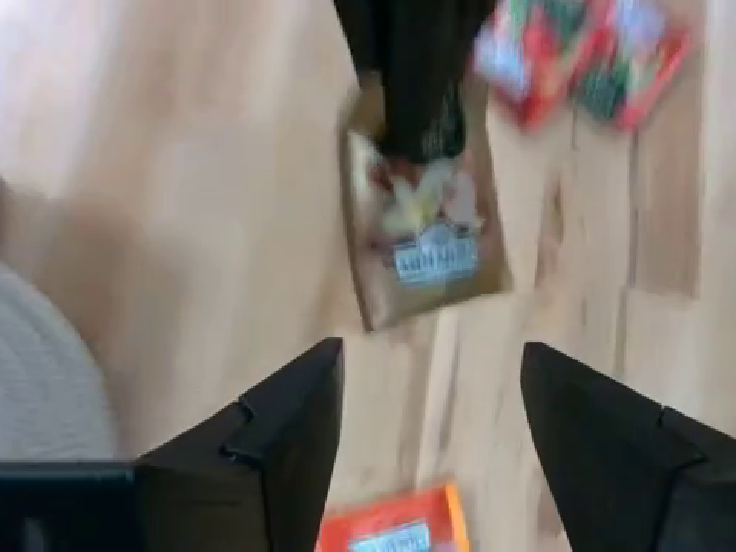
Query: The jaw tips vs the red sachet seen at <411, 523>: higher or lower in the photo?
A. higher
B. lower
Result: A. higher
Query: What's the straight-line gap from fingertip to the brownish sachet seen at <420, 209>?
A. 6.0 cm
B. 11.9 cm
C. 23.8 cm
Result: A. 6.0 cm
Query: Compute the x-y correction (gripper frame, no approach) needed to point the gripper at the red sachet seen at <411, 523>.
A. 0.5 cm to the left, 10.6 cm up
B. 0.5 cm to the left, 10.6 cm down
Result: B. 0.5 cm to the left, 10.6 cm down
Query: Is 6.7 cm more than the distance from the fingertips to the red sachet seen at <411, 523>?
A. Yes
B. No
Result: B. No
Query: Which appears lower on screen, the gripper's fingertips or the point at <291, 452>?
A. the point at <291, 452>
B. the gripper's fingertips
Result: A. the point at <291, 452>
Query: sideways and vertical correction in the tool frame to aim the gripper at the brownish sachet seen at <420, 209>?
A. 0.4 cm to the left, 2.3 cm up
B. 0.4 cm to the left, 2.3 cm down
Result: A. 0.4 cm to the left, 2.3 cm up
